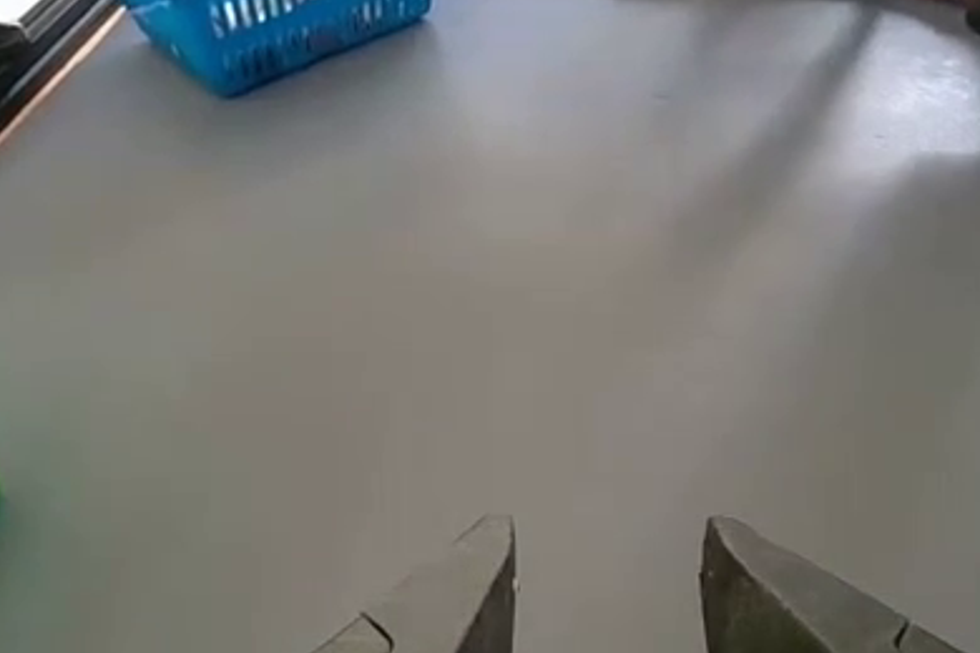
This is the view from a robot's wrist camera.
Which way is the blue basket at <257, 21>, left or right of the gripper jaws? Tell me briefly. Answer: Going by the photo, left.
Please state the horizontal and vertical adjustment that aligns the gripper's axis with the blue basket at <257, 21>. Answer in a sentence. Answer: It's 0.141 meters left and 0.097 meters up.
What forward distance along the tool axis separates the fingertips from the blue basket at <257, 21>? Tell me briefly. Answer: Looks like 0.313 meters.
